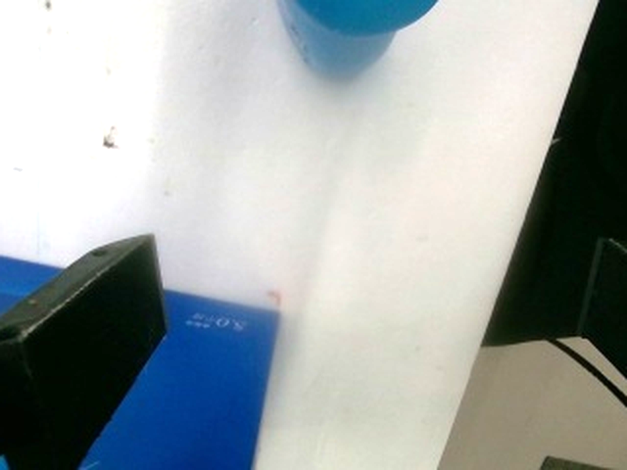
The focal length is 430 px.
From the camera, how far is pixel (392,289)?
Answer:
Around 27.6 centimeters.
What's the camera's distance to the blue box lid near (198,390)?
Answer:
Around 19.6 centimeters.
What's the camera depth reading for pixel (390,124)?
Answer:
Around 24.7 centimeters.
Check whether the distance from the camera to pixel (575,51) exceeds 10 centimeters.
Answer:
Yes.
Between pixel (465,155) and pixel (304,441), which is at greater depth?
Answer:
Pixel (304,441).
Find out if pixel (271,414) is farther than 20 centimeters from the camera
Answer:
Yes.
